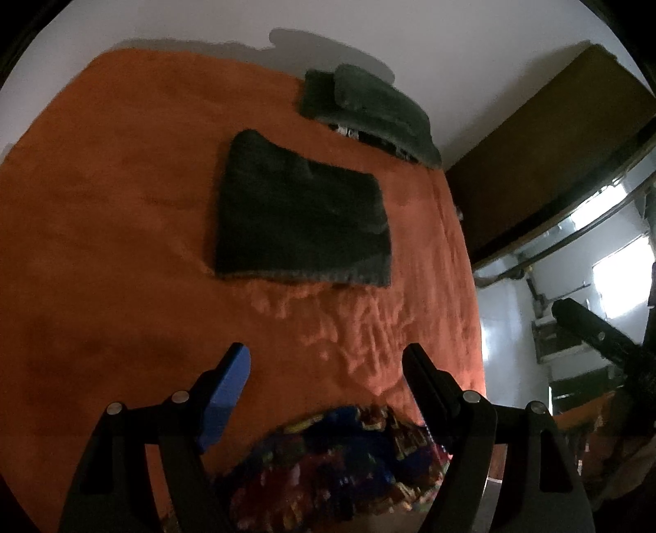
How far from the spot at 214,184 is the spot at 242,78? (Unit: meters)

0.462

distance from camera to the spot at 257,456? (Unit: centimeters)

25.1

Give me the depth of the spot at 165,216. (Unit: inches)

13.1

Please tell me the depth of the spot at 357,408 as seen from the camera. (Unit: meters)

0.330

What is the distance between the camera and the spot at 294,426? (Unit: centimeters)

29.3

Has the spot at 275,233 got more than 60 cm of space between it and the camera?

nope

